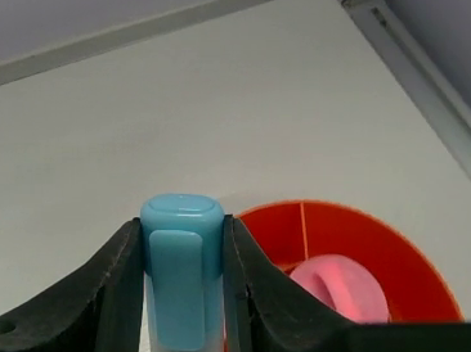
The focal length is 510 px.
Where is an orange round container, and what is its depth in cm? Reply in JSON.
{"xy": [297, 230], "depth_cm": 28.9}
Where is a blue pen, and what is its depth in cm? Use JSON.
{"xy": [180, 224], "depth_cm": 13.5}
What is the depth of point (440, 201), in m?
0.381
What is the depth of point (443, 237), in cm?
36.6
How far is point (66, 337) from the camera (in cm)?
6.8
